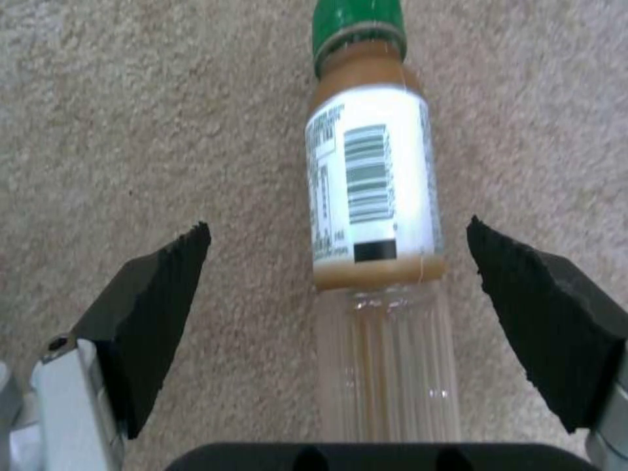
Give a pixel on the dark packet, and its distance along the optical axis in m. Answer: I can't see the dark packet here.
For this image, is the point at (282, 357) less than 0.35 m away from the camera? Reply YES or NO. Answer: YES
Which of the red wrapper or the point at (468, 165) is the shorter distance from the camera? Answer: I can't answer that: there isn't a red wrapper in the photo.
